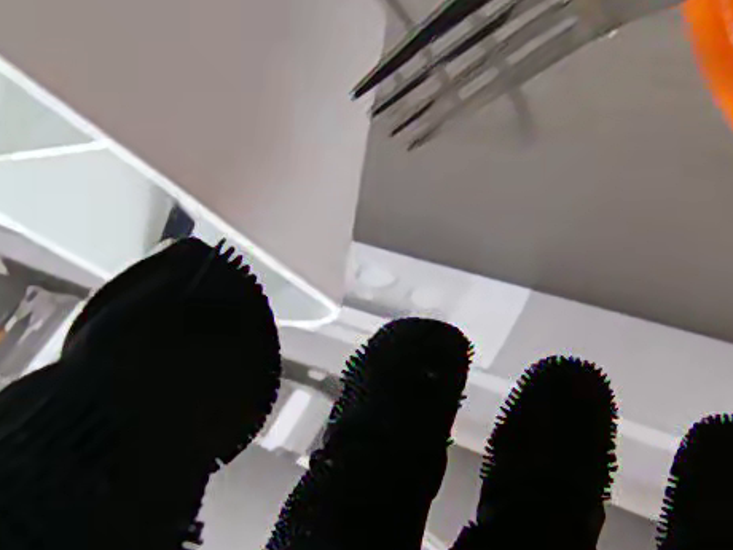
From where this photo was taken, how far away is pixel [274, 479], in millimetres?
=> 502
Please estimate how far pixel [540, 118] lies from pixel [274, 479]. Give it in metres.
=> 0.282
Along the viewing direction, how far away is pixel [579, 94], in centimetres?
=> 28.3
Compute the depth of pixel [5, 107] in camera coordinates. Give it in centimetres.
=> 19.3
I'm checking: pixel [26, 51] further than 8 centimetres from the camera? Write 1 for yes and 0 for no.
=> 1
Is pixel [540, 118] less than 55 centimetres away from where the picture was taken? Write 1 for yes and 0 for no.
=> 1
